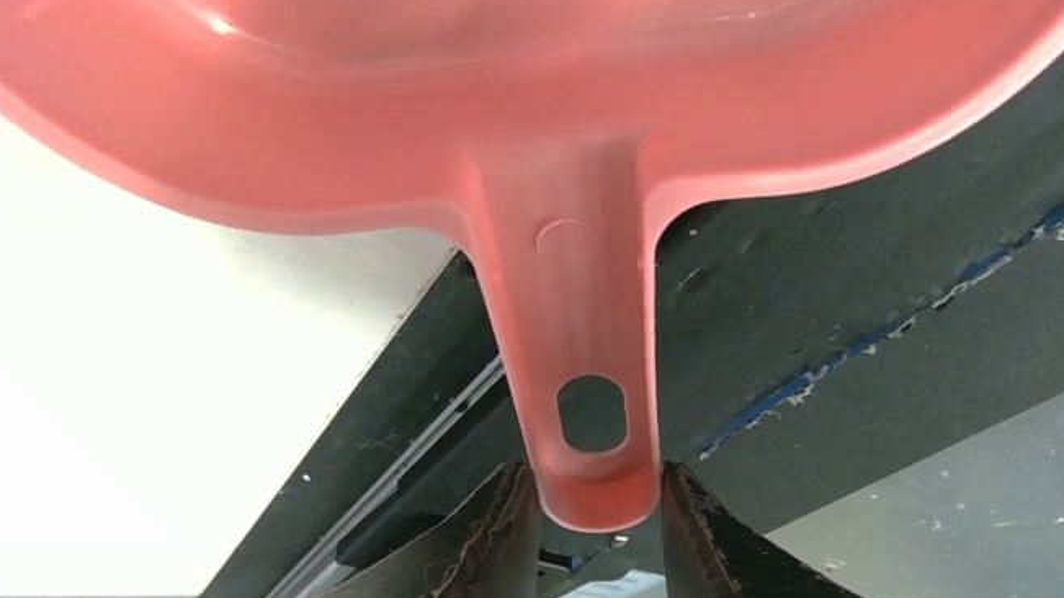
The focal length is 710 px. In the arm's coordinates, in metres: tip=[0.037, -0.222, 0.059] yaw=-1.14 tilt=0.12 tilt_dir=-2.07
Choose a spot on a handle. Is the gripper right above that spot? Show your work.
Handle: pixel (561, 254)
Spot straight below the gripper: (600, 480)
Error right in the image ≈ -0.005 m
Error up in the image ≈ 0.054 m
Image right, in the arm's axes = (cos(yaw), sin(yaw)) = (cos(-1.14), sin(-1.14)) = (0.418, -0.909)
Image up, in the arm's axes = (-sin(yaw), cos(yaw)) = (0.909, 0.418)
Move = error right × image right + error up × image up = -0.005 × (0.418, -0.909) + 0.054 × (0.909, 0.418) = (0.047, 0.027) m
Target = tip + move = (0.037, -0.222) + (0.047, 0.027) = (0.084, -0.195) m
Distance to move = √(0.047² + 0.027²) = 0.054 m
Lined up (within 0.02 m)? 0.054 ≥ 0.02, so no
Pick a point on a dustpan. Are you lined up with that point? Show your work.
Dustpan: pixel (523, 121)
Spot straight below the gripper: (600, 480)
Error right in the image ≈ -0.009 m
Error up in the image ≈ 0.070 m
Image right, in the arm's axes = (cos(yaw), sin(yaw)) = (cos(-1.14), sin(-1.14)) = (0.418, -0.909)
Image up, in the arm's axes = (-sin(yaw), cos(yaw)) = (0.909, 0.418)
Move = error right × image right + error up × image up = -0.009 × (0.418, -0.909) + 0.070 × (0.909, 0.418) = (0.060, 0.037) m
Target = tip + move = (0.037, -0.222) + (0.060, 0.037) = (0.097, -0.185) m
Distance to move = √(0.060² + 0.037²) = 0.070 m
Lined up (within 0.02 m)? 0.070 ≥ 0.02, so no
